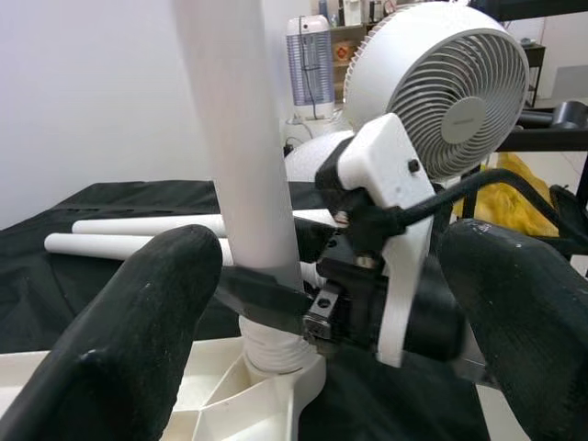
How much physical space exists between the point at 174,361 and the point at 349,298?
4.91 inches

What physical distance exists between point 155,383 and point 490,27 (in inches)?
20.80

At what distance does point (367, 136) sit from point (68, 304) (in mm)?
355

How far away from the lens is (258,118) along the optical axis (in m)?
0.180

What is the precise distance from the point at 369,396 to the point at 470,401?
0.211 ft

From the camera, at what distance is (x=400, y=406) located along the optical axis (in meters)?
0.241

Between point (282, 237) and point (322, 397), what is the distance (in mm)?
123

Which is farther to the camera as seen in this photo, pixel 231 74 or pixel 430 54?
pixel 430 54

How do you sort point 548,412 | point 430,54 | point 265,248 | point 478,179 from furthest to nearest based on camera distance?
point 430,54 > point 265,248 > point 478,179 > point 548,412

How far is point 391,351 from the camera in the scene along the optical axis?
0.556 ft

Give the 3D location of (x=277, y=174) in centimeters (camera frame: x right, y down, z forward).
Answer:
(-1.1, -2.8, 19.5)

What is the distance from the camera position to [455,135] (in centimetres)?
55.0

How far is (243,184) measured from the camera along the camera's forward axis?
0.623 ft

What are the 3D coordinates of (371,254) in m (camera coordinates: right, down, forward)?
(0.033, 0.012, 0.169)

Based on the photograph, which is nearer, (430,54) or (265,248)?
(265,248)

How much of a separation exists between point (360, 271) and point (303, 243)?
6.0 centimetres

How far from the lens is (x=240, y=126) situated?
0.178m

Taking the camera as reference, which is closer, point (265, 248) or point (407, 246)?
point (407, 246)

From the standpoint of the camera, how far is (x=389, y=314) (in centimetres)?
16.8

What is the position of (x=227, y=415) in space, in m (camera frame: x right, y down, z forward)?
(-0.044, 0.114, 0.225)

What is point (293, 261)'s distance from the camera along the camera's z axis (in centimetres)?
21.8

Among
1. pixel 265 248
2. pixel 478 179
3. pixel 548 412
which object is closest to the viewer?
pixel 548 412

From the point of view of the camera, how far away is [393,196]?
0.508 ft
